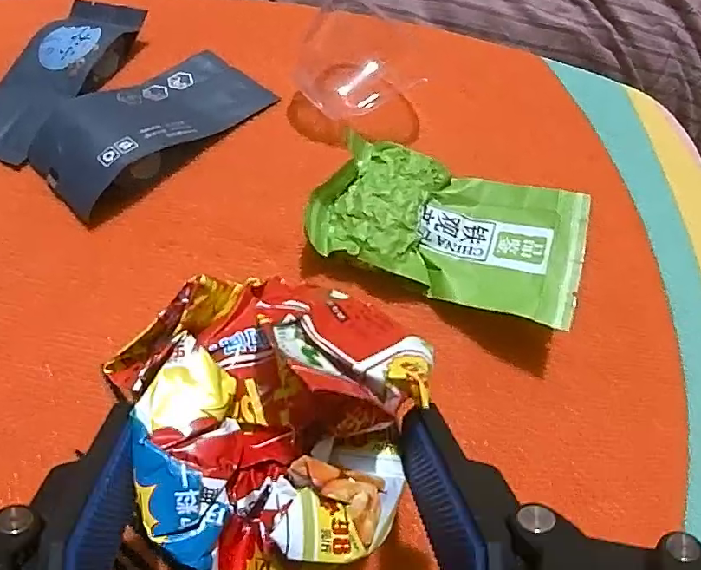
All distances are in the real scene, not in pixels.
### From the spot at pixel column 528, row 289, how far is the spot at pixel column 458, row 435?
52 mm

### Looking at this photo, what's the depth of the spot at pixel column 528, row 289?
169 mm

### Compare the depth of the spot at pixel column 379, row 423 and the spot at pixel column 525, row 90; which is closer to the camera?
the spot at pixel column 379, row 423

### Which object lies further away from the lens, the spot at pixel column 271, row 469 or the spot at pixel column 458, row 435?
the spot at pixel column 458, row 435

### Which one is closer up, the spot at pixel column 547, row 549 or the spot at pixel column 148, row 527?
the spot at pixel column 547, row 549

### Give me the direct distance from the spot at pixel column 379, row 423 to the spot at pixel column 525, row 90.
215 mm

